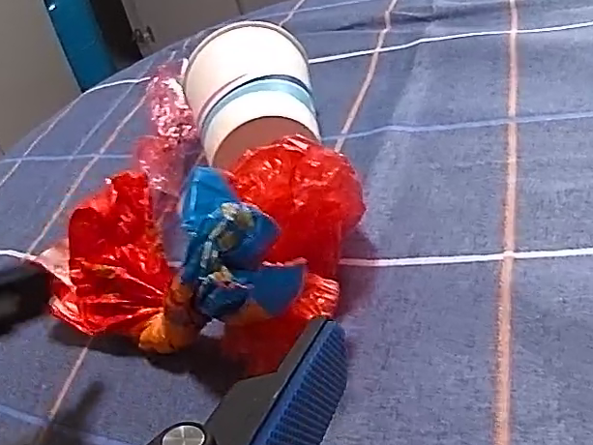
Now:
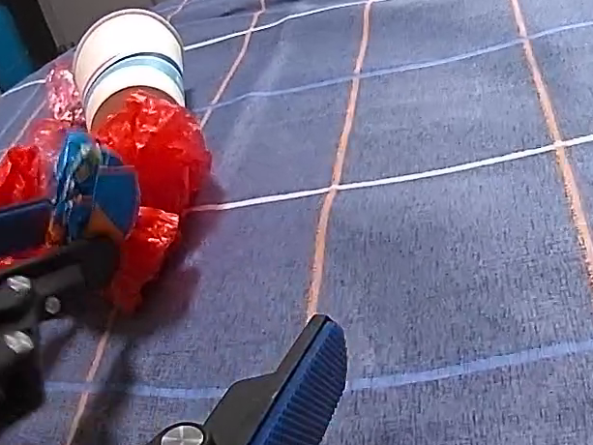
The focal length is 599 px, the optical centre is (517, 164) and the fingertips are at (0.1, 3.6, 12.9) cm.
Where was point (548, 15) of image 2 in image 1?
out of view
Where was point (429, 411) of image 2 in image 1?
out of view
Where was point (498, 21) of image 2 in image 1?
out of view
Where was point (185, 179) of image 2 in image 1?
[337, 235]
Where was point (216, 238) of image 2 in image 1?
[371, 302]
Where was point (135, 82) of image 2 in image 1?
[269, 111]
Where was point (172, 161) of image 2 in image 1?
[328, 216]
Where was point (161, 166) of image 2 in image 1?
[316, 224]
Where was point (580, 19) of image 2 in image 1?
out of view
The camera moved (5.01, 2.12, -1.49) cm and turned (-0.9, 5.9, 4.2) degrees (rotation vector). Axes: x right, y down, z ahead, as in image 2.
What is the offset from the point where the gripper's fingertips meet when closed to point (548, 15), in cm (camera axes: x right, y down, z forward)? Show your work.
Match in image 1: out of view, so can't triangulate
Estimated depth ≈ 31.6 cm
Right of the camera ≈ 1.7 cm
Down from the camera ≈ -8.0 cm
From the fingertips = (right, down, depth) − fingertips = (1.7, -8.0, 31.6) − (0.1, 3.6, 12.9) = (1.6, -11.6, 18.7) cm
Between the fingers? no
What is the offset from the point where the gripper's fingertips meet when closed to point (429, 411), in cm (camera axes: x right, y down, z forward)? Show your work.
Match in image 1: out of view, so can't triangulate
Estimated depth ≈ 14.4 cm
Right of the camera ≈ -2.2 cm
Down from the camera ≈ 6.4 cm
From the fingertips = (right, down, depth) − fingertips = (-2.2, 6.4, 14.4) − (0.1, 3.6, 12.9) = (-2.3, 2.8, 1.5) cm
Between the fingers? no
